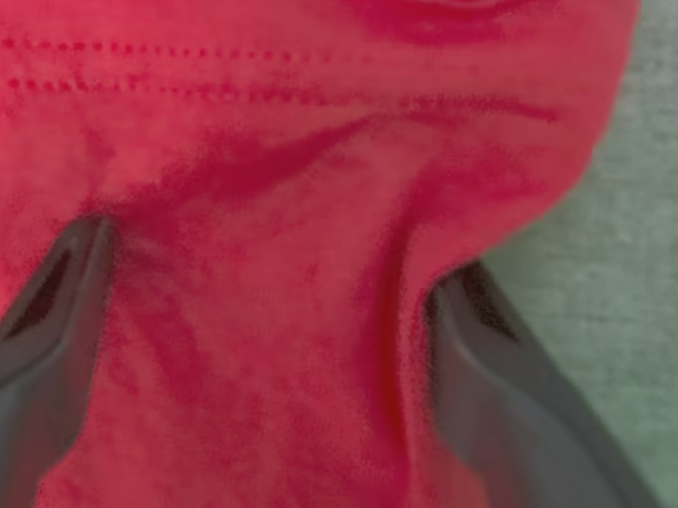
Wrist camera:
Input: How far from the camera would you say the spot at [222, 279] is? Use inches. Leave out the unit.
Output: 4.1
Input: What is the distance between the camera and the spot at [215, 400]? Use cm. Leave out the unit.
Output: 10.4
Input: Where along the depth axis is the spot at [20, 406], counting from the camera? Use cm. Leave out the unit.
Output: 7.3
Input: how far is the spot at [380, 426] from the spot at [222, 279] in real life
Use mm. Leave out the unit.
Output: 29
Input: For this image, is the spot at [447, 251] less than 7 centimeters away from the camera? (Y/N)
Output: N
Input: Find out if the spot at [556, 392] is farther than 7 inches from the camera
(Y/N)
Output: N
